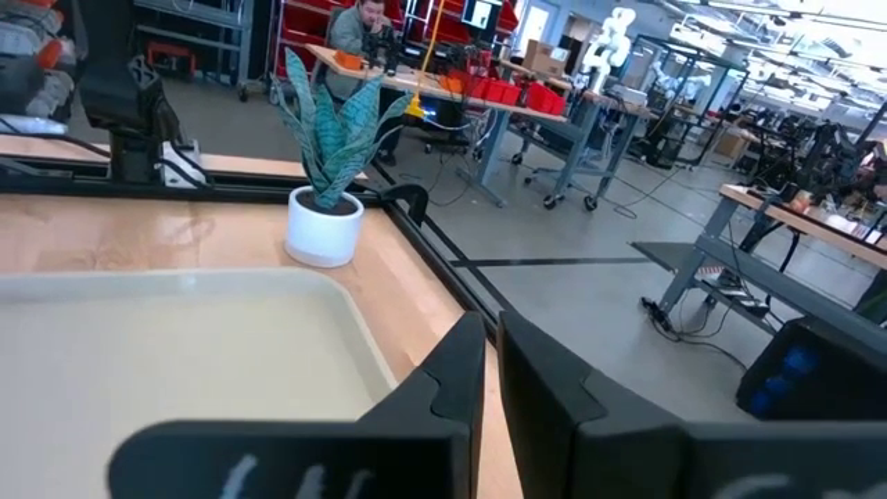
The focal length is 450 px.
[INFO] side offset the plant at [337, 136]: 14 cm to the left
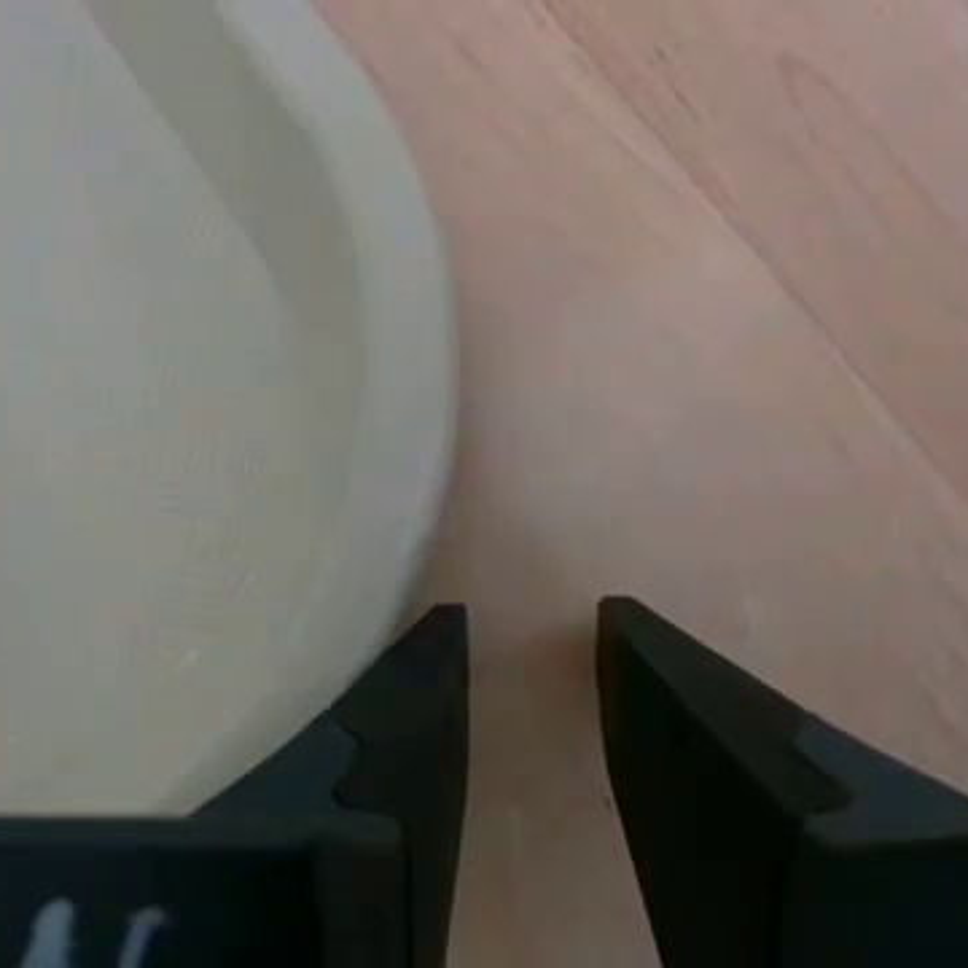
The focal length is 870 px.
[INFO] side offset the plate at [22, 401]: 7 cm to the left
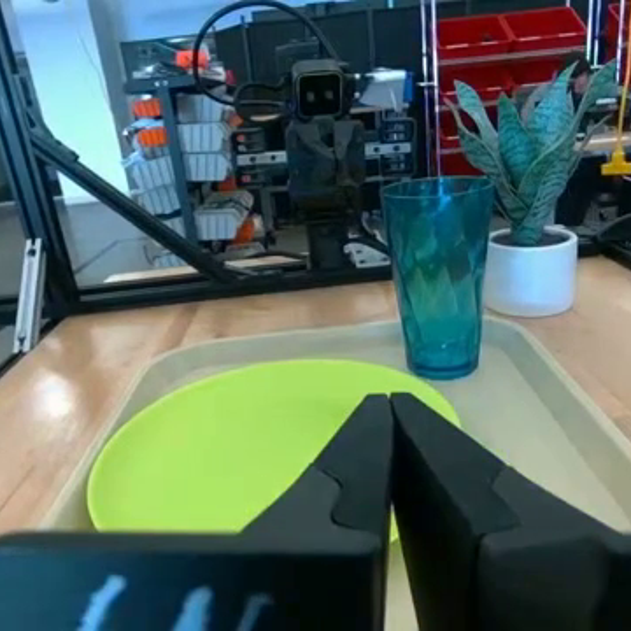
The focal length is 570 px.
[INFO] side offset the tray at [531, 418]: 13 cm to the right
